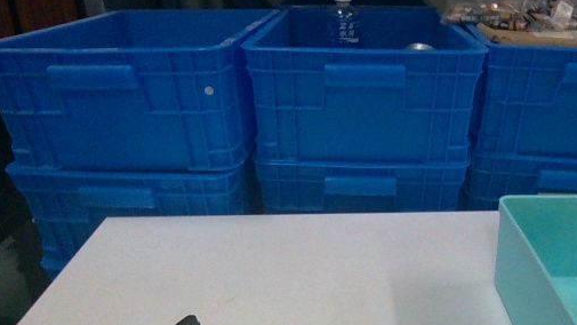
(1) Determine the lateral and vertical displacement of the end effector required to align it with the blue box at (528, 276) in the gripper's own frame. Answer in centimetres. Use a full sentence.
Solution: In the gripper's frame, pointing the fingers straight at the blue box at (528, 276) calls for a shift of 13.9 cm to the right and 17.3 cm down.
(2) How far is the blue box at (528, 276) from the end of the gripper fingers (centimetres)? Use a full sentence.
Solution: The blue box at (528, 276) sits 32.5 cm from the gripper's fingertips.
